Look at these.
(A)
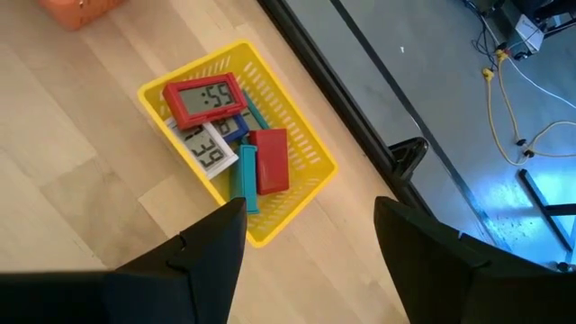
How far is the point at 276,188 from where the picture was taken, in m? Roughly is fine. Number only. 0.29
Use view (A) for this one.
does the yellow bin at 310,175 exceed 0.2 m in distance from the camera yes
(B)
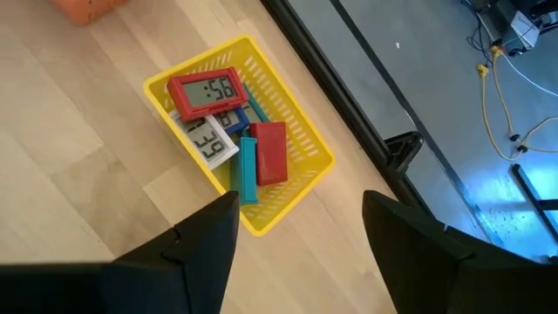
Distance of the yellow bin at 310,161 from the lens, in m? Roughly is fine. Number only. 0.30
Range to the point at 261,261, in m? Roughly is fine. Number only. 0.28
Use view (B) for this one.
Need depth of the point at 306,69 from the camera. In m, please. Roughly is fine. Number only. 0.36
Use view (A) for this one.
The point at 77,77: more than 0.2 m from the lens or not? yes
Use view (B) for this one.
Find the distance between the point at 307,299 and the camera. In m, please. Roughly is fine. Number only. 0.30
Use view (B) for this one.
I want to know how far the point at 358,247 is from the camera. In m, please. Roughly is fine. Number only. 0.34
